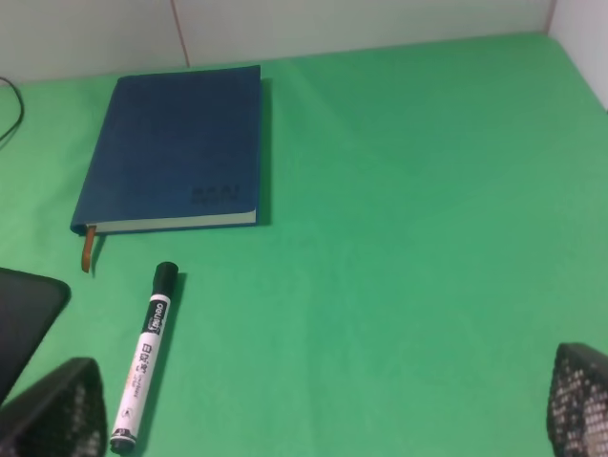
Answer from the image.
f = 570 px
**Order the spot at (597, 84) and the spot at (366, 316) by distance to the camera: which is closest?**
the spot at (366, 316)

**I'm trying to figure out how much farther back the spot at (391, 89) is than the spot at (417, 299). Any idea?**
about 190mm

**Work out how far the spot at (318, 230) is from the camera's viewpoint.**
about 487mm

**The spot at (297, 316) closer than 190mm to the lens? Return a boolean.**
false

